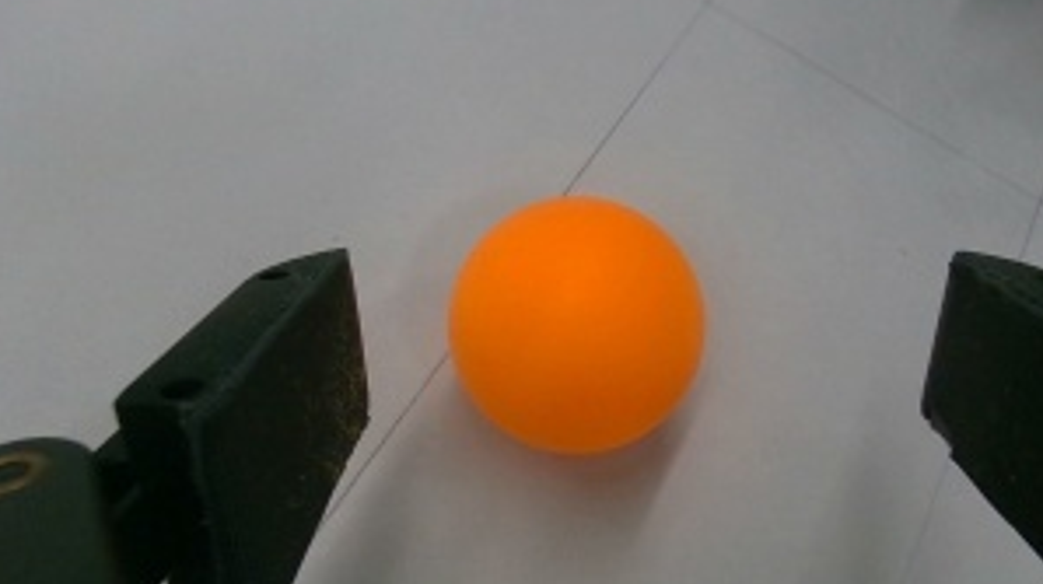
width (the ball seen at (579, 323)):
0.038 metres.
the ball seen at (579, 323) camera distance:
0.103 metres.
